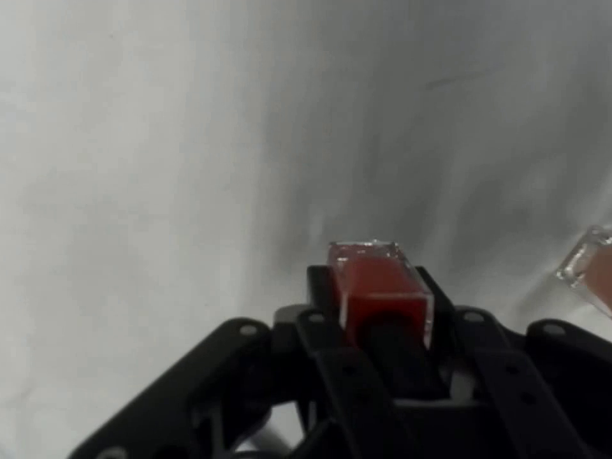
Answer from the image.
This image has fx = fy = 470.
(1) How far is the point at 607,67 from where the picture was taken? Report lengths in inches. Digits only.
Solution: 7.3
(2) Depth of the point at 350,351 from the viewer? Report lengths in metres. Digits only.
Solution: 0.105
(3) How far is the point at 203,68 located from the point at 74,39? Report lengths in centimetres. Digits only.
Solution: 5.4
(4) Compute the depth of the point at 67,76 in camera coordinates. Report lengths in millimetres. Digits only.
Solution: 192
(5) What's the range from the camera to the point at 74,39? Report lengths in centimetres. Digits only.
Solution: 18.8
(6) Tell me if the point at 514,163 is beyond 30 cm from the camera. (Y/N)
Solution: N
